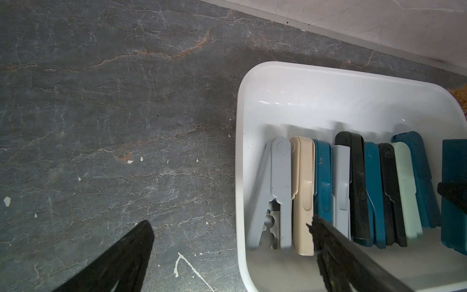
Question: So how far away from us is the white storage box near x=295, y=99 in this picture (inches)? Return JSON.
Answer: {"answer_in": 10.3}

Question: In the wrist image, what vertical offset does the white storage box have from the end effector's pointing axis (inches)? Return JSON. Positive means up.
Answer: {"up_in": 0.9}

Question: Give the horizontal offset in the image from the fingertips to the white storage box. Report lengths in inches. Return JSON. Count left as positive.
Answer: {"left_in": -4.0}

